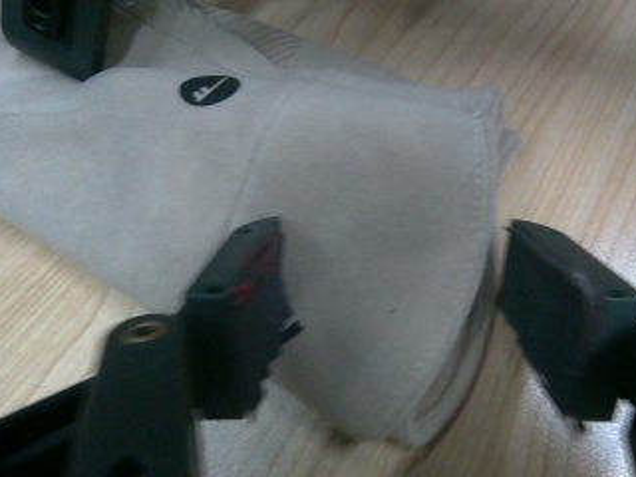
true distance the spot at pixel x=273, y=422 to the spot at pixel x=390, y=108: 7.8 centimetres.
true distance the spot at pixel x=94, y=328 to the spot at pixel x=545, y=130: 14.0 centimetres.
true distance the spot at pixel x=322, y=281 to the spot at pixel x=86, y=207: 6.5 centimetres.
the spot at pixel x=86, y=207 depth (from camera): 11.2 centimetres.
